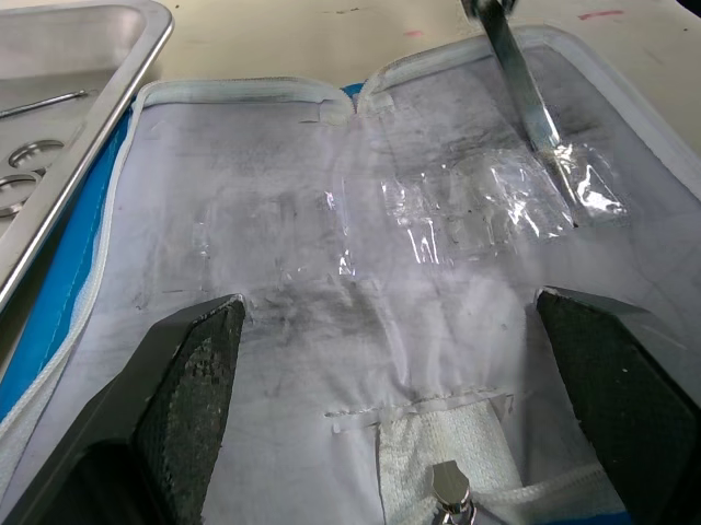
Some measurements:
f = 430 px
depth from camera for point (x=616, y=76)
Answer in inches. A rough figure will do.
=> about 6 inches
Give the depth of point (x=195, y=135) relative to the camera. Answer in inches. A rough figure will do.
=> about 6 inches
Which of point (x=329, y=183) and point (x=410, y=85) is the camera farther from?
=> point (x=410, y=85)
